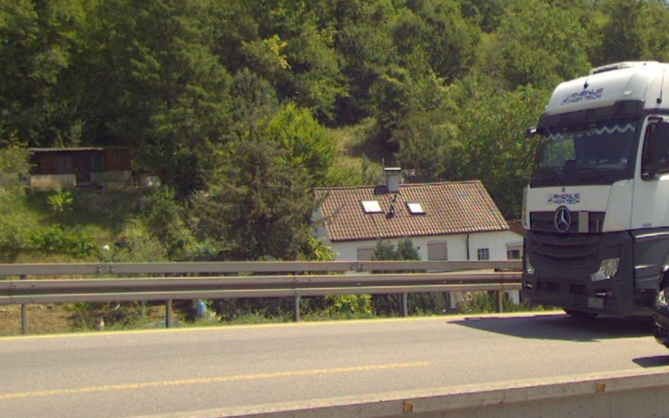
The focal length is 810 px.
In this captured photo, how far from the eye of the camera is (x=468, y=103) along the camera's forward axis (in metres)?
72.8

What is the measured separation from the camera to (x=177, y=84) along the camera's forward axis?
6863 cm

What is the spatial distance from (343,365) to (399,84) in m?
66.5

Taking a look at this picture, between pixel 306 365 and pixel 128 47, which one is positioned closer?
pixel 306 365

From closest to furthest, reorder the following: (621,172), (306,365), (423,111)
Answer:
(306,365), (621,172), (423,111)

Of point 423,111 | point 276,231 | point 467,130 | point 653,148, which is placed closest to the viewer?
point 653,148

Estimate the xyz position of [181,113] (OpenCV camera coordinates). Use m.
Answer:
(-11.16, -6.77, 61.54)

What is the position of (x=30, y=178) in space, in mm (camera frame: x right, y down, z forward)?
(-21257, -2000, 59552)

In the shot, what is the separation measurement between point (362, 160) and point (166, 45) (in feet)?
52.5

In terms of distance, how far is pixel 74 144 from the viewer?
6089 cm

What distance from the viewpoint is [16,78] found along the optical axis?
231ft

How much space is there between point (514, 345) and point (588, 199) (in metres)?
3.84

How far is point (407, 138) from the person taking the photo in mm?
60071

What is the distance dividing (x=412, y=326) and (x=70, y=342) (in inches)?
173

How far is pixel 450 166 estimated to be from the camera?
6131 centimetres

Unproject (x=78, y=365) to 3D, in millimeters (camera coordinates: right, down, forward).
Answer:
(-2524, 1500, 8315)

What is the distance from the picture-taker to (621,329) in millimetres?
11138

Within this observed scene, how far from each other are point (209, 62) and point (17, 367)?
51.6 m

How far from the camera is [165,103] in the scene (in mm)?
56363

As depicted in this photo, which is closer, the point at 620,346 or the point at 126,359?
the point at 126,359

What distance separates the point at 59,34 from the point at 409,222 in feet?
128

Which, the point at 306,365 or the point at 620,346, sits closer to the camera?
the point at 306,365

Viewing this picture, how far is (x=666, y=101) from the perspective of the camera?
38.2ft
